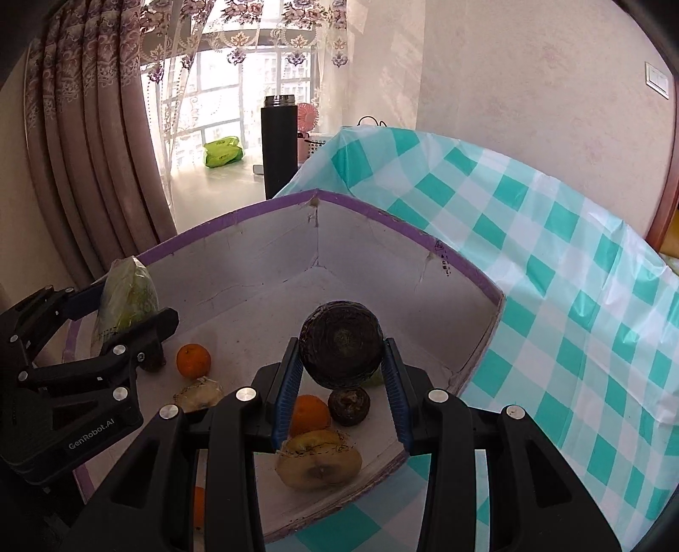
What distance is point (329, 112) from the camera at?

94.0cm.

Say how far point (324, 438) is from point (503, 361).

Just about 23.0cm.

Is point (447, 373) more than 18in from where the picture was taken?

nope

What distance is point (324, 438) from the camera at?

15.0cm.

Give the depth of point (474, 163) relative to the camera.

Looks like 42.8cm.

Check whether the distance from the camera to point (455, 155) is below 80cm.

yep

